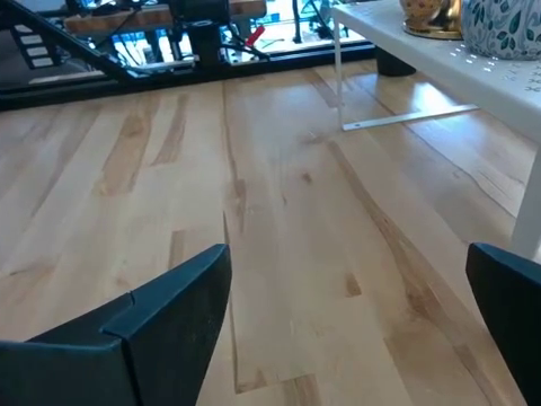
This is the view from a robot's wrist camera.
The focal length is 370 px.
Before approaching the patterned vase at <524, 29>, how far must I move horizontally and vertically to be lined up?
[A] left by 3 inches, then down by 3 inches
[B] right by 3 inches, then down by 3 inches
[C] left by 3 inches, then up by 3 inches
[D] right by 3 inches, then up by 3 inches
[D]
how far in front of the tool tip is the patterned vase at <524, 29>, along the approach
[A] 2 inches
[B] 1 inch
[C] 4 inches
[C]
